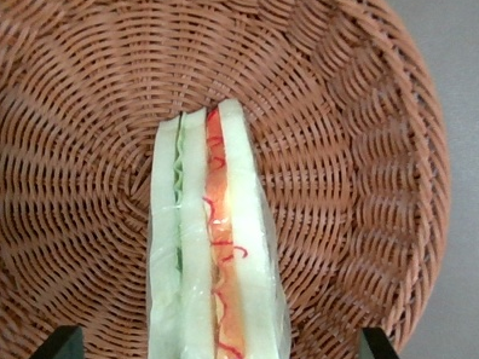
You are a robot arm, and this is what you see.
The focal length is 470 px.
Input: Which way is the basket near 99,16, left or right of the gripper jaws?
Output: Left.
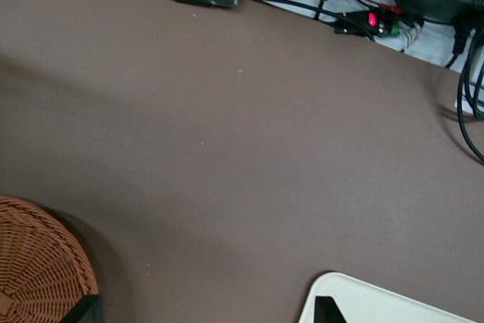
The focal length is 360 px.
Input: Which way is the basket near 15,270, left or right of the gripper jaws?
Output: Left.
